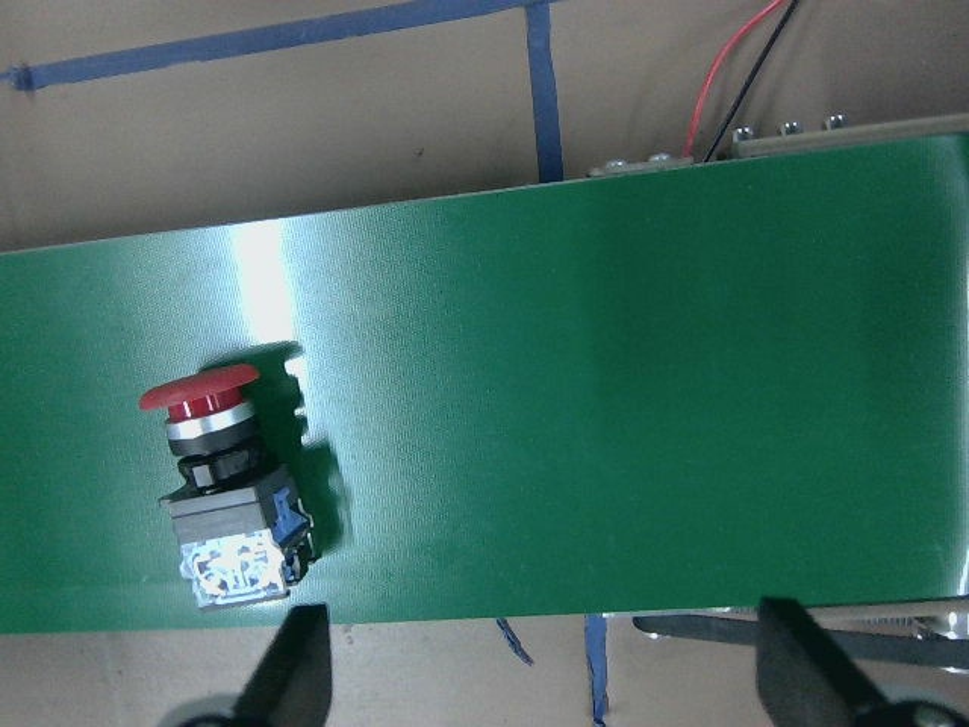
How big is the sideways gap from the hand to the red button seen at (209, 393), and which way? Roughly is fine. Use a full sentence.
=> The TCP must translate sideways to align with the red button seen at (209, 393), by 11 centimeters to the left.
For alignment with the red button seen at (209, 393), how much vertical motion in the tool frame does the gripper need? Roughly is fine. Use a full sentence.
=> The gripper's vertical error to the red button seen at (209, 393), expressed in its own frame, is 4 centimeters up.
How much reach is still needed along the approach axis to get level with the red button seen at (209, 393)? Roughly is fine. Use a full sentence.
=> The forward distance from the fingertips along the approach axis to the red button seen at (209, 393) is 8 centimeters.
